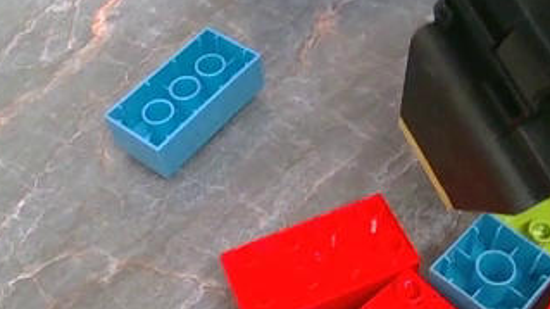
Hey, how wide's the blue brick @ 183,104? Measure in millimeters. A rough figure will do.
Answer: 36 millimetres.
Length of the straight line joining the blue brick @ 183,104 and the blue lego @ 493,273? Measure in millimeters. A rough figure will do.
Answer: 138 millimetres.
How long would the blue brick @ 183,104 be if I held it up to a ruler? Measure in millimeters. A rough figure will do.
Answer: 67 millimetres.
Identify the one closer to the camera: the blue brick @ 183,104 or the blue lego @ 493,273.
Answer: The blue lego.
